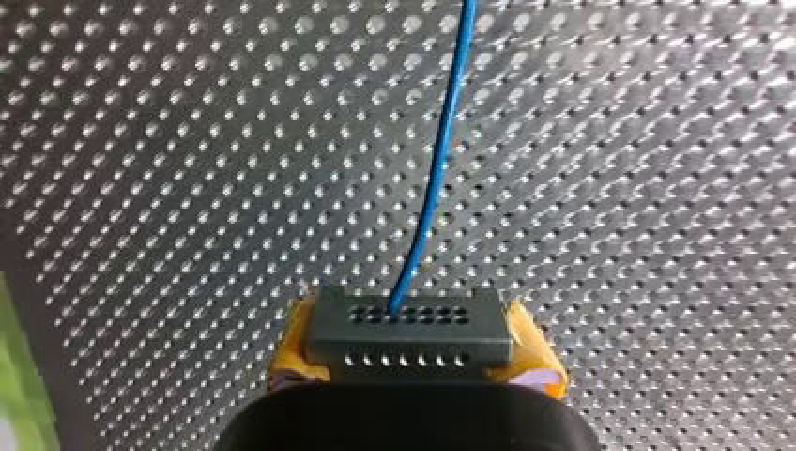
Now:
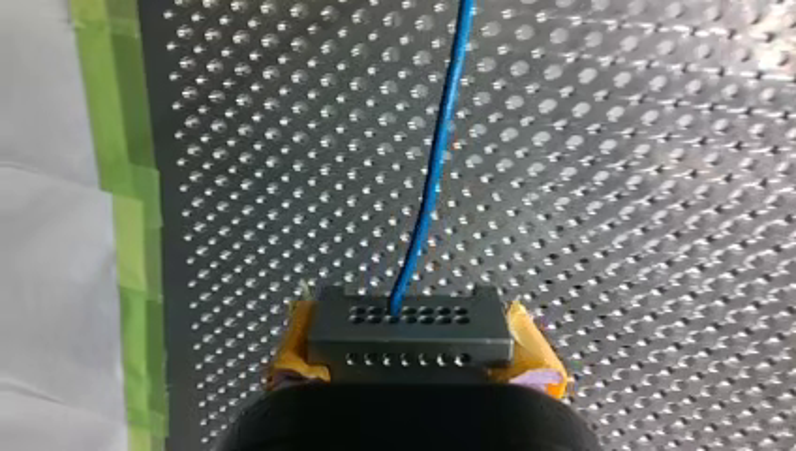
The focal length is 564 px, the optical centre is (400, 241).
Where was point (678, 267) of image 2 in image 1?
[545, 148]
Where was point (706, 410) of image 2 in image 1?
[596, 291]
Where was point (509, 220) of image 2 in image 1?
[362, 125]
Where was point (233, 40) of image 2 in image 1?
out of view
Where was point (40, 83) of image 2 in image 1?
out of view
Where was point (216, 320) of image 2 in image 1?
[70, 290]
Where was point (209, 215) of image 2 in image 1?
[25, 172]
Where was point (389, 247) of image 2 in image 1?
[240, 176]
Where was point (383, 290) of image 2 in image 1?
[245, 225]
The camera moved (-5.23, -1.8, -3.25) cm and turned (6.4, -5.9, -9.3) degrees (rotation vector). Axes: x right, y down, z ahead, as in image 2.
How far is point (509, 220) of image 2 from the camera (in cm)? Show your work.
In image 1: (362, 125)
Lens distortion: small
Corrected for the turn = (362, 125) rotated by (-6.4, 5.9, 9.3) degrees = (434, 189)
Parallax in x = 434 - 509 = -75 px
Pixels from centre = 434 - 400 = 34 px
Depth = (focal length · move right - pixels from centre · move ahead) / parallax = (564 · (-5.23) - 34 · (-3.25)) / (-75) = (-2949.72 - (-110.5)) / (-75) = -2839.22 / (-75) = 37.9 cm
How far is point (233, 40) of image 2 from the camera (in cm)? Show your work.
In image 1: out of view, so can't triangulate
Depth by eye ≈ 37.2 cm
